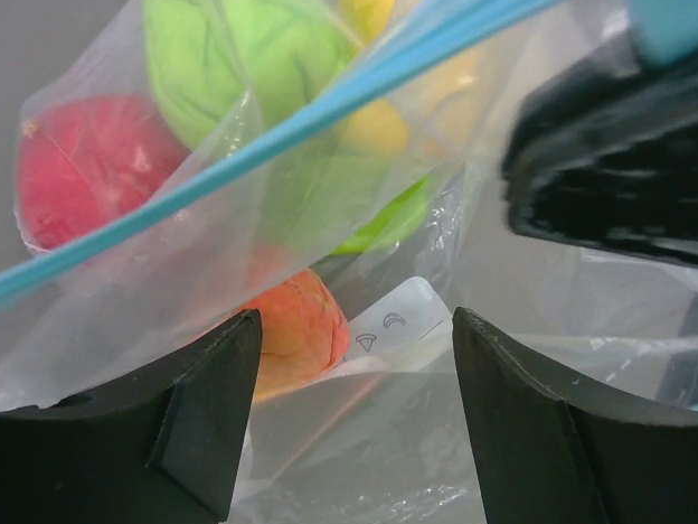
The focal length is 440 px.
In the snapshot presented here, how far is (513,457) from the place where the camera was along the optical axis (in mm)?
91

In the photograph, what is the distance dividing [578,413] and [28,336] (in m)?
0.224

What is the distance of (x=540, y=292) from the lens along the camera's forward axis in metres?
0.263

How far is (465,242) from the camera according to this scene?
25.6cm

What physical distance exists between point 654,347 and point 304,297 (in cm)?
24.0

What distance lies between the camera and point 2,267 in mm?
200

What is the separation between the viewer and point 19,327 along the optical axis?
19.7 cm

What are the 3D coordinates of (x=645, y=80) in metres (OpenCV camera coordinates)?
(0.027, -0.016, 0.039)

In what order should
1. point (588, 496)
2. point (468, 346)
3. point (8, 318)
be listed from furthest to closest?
1. point (8, 318)
2. point (468, 346)
3. point (588, 496)

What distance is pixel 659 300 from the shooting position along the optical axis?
28.2cm

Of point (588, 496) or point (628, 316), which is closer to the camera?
point (588, 496)

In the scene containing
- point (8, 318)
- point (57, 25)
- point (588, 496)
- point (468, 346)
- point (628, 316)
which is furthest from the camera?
point (628, 316)

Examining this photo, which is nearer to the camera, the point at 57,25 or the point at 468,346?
the point at 468,346

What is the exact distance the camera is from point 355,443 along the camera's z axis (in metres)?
0.221

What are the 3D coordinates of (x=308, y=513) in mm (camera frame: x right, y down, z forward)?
(-20, 121, 209)

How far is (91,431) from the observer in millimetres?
57

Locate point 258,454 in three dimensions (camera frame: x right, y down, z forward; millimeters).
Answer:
(-43, 92, 209)

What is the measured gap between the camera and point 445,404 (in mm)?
235

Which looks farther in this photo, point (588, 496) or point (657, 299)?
point (657, 299)

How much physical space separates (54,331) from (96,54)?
0.145m

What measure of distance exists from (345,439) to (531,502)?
15.0 centimetres

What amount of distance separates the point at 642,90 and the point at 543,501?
0.070 metres
